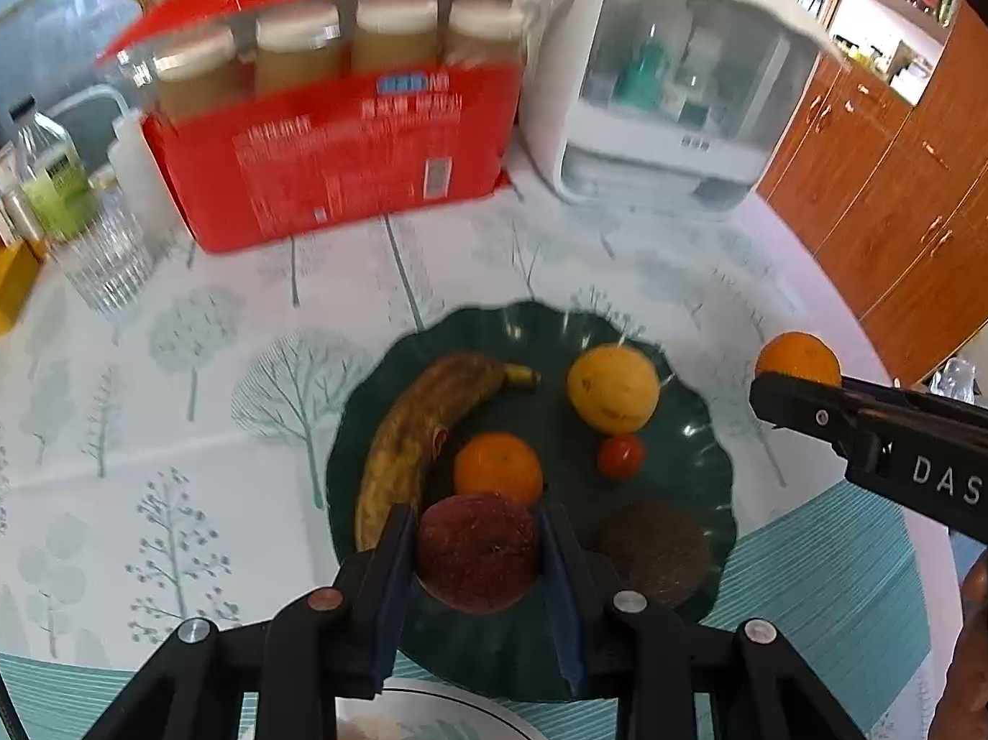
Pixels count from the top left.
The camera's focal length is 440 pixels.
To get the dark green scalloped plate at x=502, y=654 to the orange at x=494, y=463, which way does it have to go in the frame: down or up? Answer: Up
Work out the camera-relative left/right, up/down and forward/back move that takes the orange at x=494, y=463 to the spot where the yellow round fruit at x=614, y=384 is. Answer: Right by 3 inches, up by 2 inches, forward by 1 inch
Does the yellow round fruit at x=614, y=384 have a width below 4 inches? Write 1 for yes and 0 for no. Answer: 1
